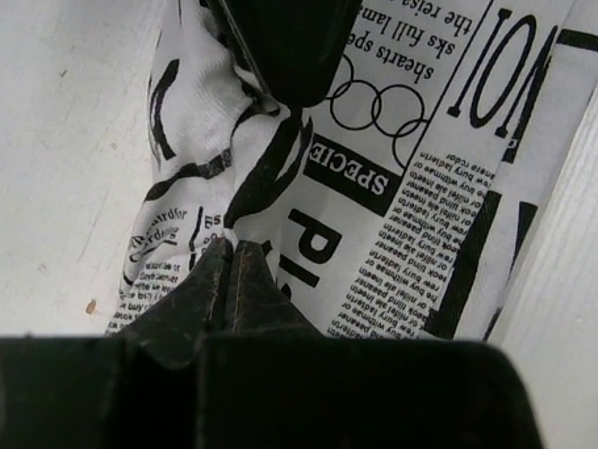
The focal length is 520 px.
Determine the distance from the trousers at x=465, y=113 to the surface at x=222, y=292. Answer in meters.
0.125 m
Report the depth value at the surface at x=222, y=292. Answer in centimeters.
10.6 cm
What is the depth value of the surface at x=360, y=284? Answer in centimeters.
19.4 cm
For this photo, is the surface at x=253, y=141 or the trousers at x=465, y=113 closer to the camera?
The surface at x=253, y=141
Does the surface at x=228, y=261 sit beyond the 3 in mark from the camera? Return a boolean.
True
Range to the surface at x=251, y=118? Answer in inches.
5.9 in
